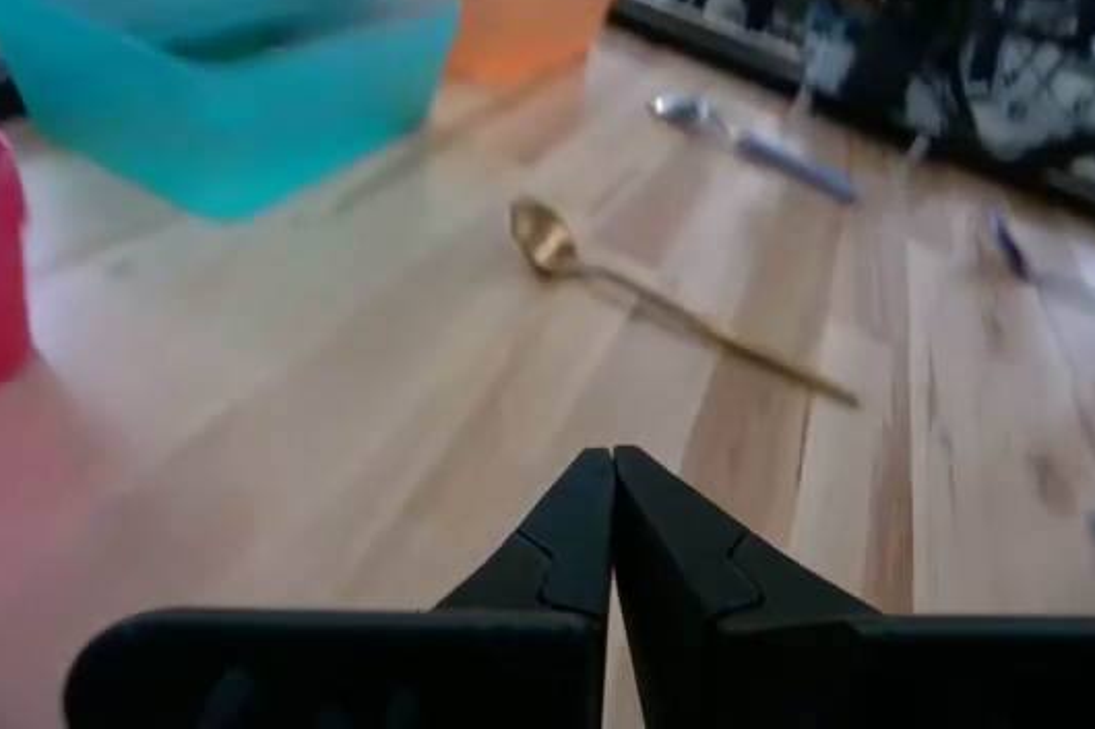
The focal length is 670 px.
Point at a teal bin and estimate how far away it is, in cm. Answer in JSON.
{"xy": [224, 87], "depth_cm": 23.3}
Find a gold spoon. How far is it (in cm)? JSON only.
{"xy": [540, 232], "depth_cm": 30.3}
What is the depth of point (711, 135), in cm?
49.6
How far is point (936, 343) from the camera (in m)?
0.351
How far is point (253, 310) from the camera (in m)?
0.241
